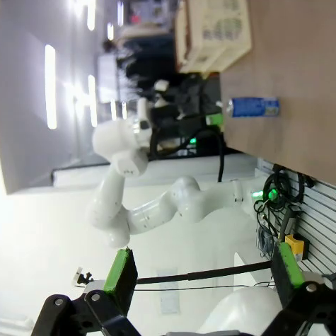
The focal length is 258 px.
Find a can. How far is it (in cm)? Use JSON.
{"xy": [252, 107], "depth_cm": 60.7}
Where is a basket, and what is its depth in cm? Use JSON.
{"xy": [216, 28], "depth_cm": 69.4}
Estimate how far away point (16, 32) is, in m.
1.749
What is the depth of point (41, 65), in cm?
214.4
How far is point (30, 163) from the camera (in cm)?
210.8
